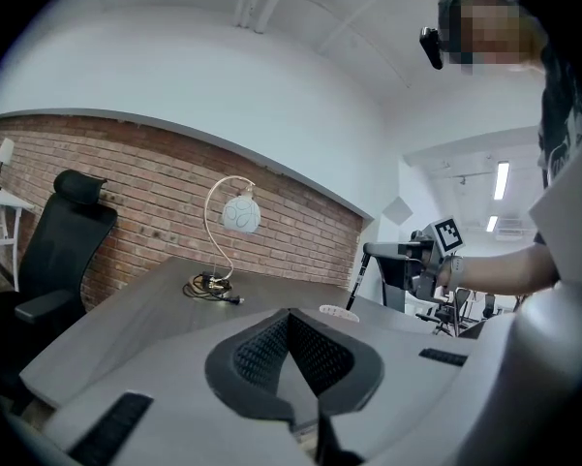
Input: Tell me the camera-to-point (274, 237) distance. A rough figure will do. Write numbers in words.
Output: ninety-six centimetres
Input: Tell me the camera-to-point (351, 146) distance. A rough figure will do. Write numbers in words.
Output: one hundred twelve centimetres
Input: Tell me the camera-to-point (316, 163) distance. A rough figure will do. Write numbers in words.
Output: ninety-four centimetres
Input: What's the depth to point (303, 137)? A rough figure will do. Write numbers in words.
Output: ninety centimetres
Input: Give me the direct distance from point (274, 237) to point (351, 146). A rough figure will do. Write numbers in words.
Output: one hundred two centimetres
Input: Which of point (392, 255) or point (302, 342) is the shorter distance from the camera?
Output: point (302, 342)
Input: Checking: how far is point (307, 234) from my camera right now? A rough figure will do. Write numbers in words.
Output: one hundred eight centimetres
